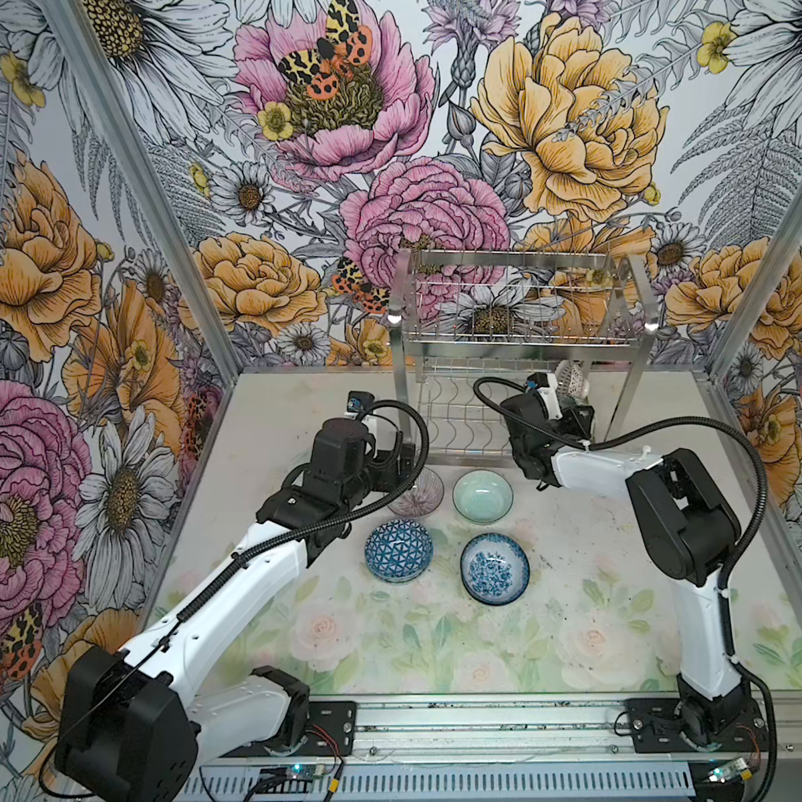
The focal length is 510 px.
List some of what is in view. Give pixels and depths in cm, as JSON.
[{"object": "blue geometric pattern bowl", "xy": [398, 551], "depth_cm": 90.7}, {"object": "blue floral pattern bowl", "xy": [494, 570], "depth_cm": 88.0}, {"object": "aluminium front rail", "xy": [397, 728], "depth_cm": 76.6}]
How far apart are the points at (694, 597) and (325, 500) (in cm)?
44.8
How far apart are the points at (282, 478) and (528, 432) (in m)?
0.527
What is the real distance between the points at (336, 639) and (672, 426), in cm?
61.9
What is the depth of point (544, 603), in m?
0.877
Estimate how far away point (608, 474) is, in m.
0.656
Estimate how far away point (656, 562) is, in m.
0.604
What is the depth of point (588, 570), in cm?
92.1
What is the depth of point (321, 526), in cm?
54.0
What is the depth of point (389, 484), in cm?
73.2
